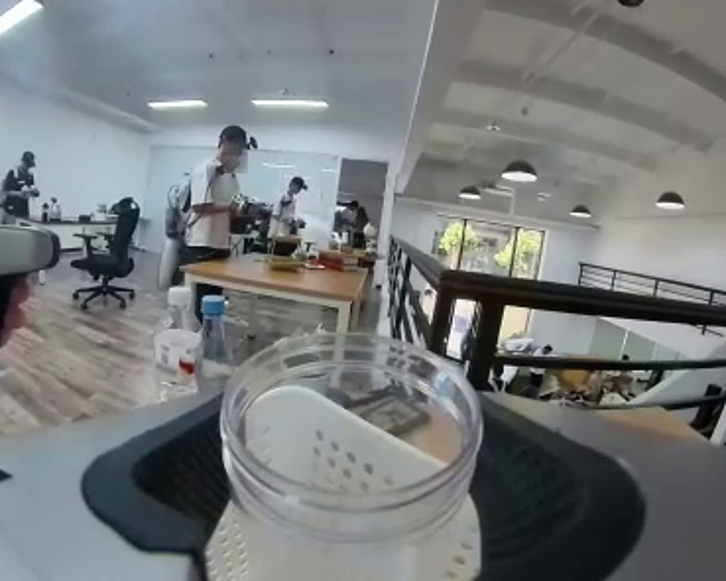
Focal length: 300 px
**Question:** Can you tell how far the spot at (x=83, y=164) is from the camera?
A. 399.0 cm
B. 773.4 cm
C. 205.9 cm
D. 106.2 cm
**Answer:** A

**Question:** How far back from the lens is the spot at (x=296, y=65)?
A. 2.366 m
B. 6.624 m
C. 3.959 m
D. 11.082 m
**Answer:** C

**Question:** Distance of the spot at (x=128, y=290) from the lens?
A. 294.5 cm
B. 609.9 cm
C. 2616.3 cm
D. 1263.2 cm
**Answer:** A

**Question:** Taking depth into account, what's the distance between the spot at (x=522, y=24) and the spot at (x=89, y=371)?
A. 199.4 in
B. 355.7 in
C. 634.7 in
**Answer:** A

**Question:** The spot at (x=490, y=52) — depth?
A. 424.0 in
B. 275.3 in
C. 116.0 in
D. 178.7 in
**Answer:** C

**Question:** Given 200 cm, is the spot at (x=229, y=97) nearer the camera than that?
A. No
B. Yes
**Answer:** A

